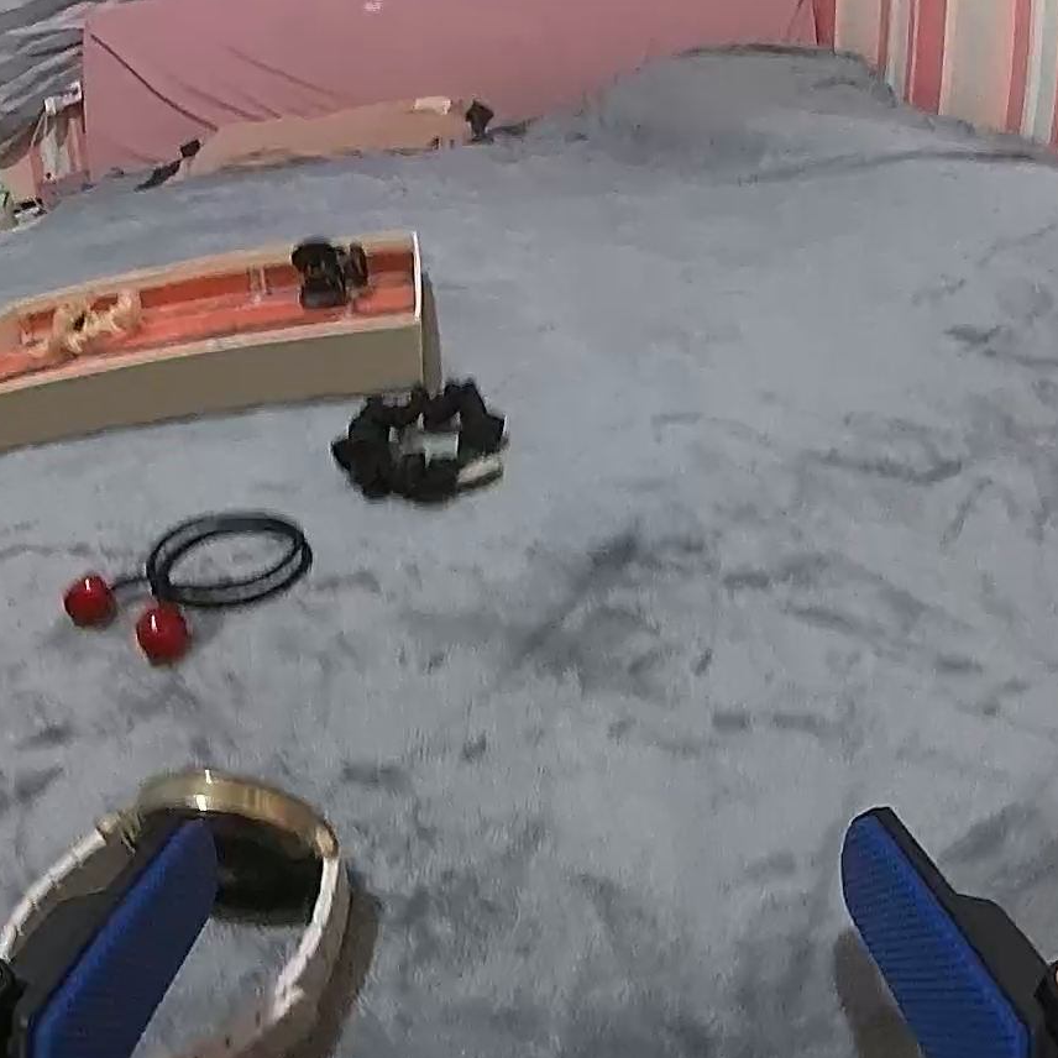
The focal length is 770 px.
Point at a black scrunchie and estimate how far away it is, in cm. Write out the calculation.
Pixel: (373, 451)
Edge pixels: (337, 460), (505, 432)
Apparent size = √((505 − 337)² + (460 − 432)²) = 170 px
Real size ≈ 6.5 cm
Distance = focal length × real size / apparent size = 770 × 6.5 / 170 = 29.4 cm
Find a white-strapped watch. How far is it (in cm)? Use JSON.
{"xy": [263, 825], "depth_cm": 13.1}
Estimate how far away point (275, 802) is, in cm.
13.4
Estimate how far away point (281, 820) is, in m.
0.13
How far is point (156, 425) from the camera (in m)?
0.33
